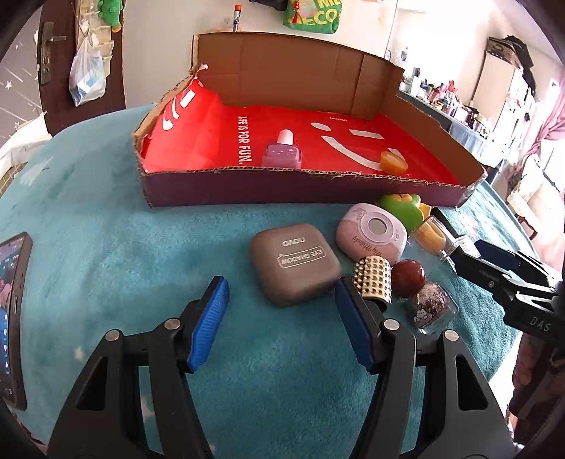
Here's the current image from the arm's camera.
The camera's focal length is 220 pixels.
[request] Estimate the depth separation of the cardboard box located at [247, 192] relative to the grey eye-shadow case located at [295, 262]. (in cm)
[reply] 3.9 centimetres
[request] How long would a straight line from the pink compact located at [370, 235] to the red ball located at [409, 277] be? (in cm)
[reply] 3.9 centimetres
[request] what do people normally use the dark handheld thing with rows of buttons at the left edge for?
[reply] controlling a device from afar, like a tv
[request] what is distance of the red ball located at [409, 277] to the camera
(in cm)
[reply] 12.1 centimetres
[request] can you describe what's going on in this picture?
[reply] a black gripper with blue fingertips is reaching toward a cluster of small items on a teal cloth, including a brownish rounded case and a round pink one. behind them is an open box with a red inside and a couple of small things in it. another black gripper is coming in from the right, and the background looks like a cluttered room.
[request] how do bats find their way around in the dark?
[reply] many bats make high-pitched sounds and listen for the echoes.
